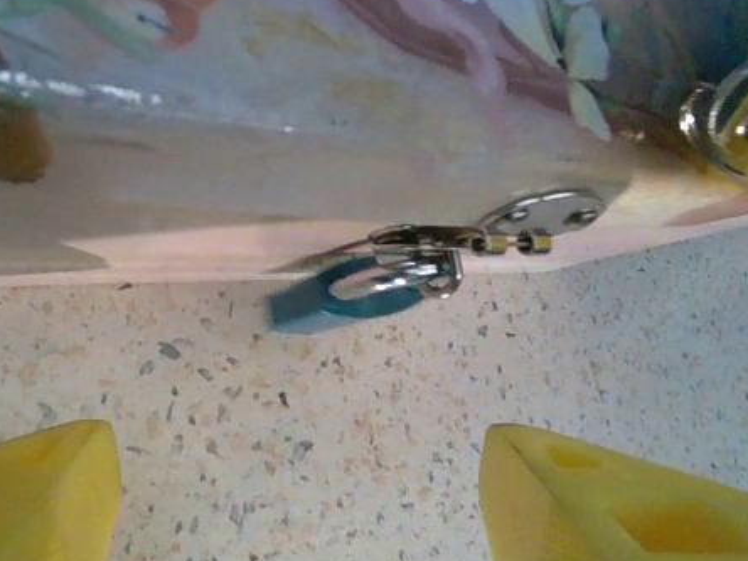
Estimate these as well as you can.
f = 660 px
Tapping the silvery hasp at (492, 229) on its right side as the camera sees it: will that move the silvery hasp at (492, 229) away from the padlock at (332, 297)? no
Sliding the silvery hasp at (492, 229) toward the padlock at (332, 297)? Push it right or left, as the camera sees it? left
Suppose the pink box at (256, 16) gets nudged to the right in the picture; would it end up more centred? yes
